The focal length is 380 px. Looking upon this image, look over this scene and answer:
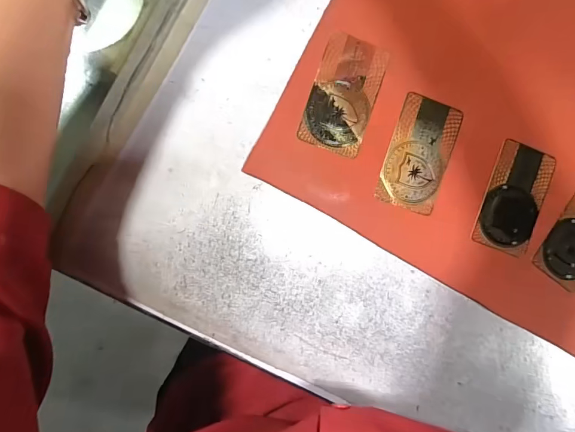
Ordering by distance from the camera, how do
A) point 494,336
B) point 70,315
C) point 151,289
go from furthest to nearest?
point 70,315 → point 494,336 → point 151,289

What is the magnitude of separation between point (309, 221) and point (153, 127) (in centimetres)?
13.5

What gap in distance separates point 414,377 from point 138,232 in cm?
24.6

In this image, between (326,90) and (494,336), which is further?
(494,336)

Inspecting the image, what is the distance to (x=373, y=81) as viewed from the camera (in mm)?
285

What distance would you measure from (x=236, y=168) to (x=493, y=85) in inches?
8.22

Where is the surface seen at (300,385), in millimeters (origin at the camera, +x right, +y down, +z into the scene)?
(11, 133, 296)

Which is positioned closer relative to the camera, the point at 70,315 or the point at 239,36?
the point at 239,36

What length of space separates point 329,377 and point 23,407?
19.9 cm

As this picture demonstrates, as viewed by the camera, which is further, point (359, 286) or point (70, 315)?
point (70, 315)

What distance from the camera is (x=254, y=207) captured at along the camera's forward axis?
286mm

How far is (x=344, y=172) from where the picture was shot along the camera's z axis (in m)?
0.288

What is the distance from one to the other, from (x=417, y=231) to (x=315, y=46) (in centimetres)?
16.2

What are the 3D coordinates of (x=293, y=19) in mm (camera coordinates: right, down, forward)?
(4, -148, 285)

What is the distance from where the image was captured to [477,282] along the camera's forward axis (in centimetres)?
30.7

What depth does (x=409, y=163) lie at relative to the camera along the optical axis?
29.2 cm

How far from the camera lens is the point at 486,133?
0.981 feet

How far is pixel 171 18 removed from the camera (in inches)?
10.79

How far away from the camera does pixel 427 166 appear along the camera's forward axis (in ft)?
0.961

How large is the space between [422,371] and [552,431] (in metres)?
0.129

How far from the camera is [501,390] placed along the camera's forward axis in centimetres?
31.7

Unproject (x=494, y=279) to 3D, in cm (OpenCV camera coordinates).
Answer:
(16.9, 5.2, 30.7)

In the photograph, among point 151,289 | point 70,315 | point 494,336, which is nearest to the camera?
point 151,289
